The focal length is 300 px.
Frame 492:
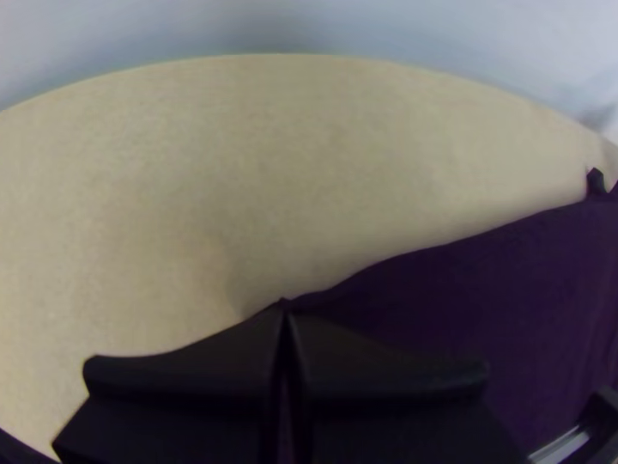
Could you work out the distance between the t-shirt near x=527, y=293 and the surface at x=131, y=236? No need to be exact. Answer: Approximately 11 inches.
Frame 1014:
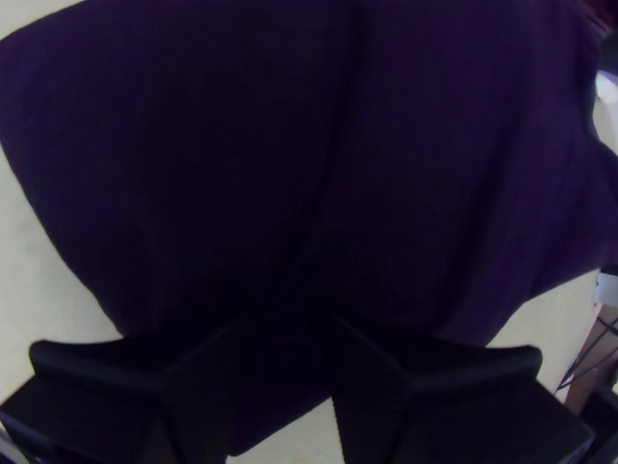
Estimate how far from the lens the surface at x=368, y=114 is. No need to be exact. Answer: Approximately 3 inches.
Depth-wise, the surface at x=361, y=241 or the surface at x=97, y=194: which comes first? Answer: The surface at x=97, y=194.
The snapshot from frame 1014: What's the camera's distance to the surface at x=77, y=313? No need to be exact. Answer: Approximately 3 inches.
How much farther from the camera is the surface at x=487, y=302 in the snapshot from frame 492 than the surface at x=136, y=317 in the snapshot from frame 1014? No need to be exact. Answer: 4 inches.
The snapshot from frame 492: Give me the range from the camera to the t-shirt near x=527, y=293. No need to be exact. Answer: Approximately 7 inches.
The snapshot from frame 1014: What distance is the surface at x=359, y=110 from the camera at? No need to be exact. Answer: Approximately 3 inches.
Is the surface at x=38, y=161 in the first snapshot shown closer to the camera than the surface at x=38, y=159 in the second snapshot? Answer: Nope.
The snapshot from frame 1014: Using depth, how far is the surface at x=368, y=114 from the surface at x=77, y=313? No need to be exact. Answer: Approximately 5 inches.
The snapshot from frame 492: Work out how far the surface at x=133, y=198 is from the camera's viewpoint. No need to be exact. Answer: Approximately 5 inches.
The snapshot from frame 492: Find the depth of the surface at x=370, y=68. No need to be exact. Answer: Approximately 7 inches.
